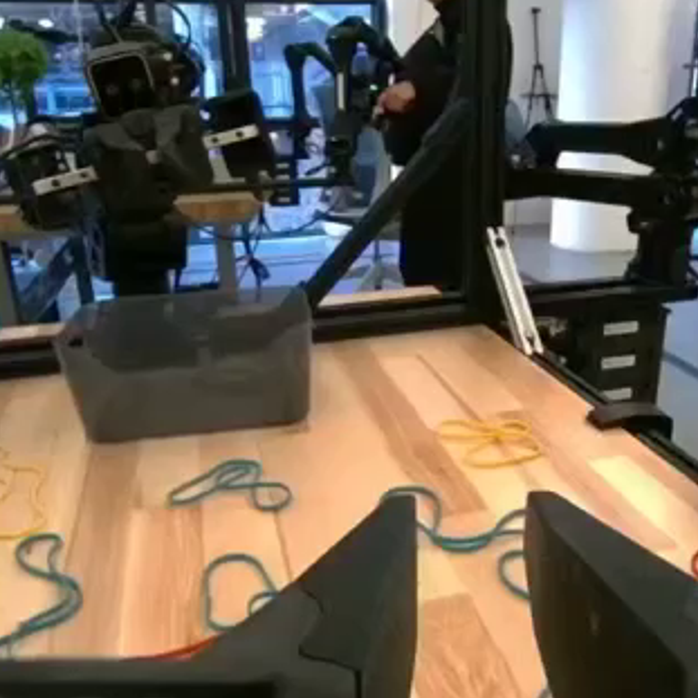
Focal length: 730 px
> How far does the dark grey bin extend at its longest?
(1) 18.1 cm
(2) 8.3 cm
1
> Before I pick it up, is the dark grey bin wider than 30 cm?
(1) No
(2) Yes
1
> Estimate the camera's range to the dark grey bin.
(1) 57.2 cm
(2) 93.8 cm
1
